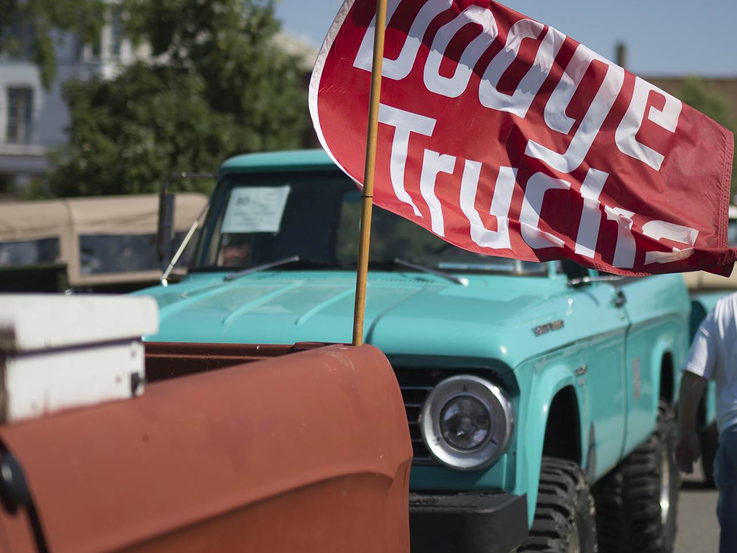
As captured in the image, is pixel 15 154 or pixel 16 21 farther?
pixel 15 154

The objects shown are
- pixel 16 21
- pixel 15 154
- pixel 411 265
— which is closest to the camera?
pixel 411 265

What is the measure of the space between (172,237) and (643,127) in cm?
305

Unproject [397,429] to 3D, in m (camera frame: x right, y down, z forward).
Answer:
(0.07, 0.37, 3.07)

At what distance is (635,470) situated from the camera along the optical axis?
6947 mm

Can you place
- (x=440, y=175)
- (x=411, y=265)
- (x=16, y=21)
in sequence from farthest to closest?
(x=16, y=21) → (x=411, y=265) → (x=440, y=175)

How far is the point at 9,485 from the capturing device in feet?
5.79

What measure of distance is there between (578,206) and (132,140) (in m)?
19.4

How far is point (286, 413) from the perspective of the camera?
255 centimetres

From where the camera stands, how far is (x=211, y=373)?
8.35 feet

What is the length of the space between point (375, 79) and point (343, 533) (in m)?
1.54

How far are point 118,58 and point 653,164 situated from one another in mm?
38993

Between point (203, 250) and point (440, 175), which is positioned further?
point (203, 250)

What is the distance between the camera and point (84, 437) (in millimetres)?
1957

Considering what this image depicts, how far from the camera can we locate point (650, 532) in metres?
7.09

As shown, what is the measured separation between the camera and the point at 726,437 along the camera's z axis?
5.41 meters

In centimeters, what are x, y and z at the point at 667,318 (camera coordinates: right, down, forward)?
(181, 26, 765)

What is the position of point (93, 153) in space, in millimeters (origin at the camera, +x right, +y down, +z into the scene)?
(-5057, -2266, 23301)

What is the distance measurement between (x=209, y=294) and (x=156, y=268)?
492 inches

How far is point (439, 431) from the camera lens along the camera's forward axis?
4614mm

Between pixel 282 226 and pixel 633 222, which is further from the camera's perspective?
pixel 282 226

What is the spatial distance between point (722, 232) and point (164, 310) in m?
2.23

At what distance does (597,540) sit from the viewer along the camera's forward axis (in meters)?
7.14
